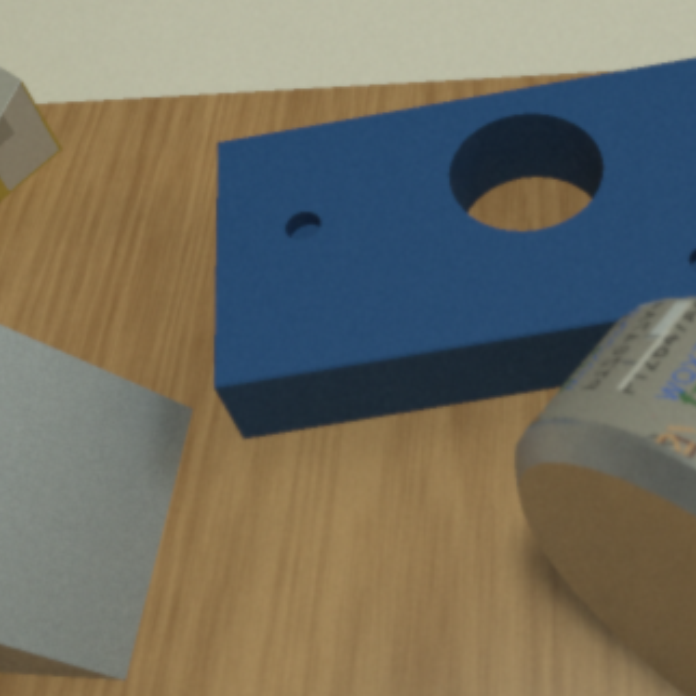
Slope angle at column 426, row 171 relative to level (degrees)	0°
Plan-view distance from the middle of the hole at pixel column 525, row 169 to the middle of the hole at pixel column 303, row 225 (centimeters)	5.3 cm
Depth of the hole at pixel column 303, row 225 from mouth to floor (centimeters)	0.5 cm
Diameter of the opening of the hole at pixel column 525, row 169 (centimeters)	3.6 cm
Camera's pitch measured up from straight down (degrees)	34°
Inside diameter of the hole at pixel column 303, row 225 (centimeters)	0.8 cm
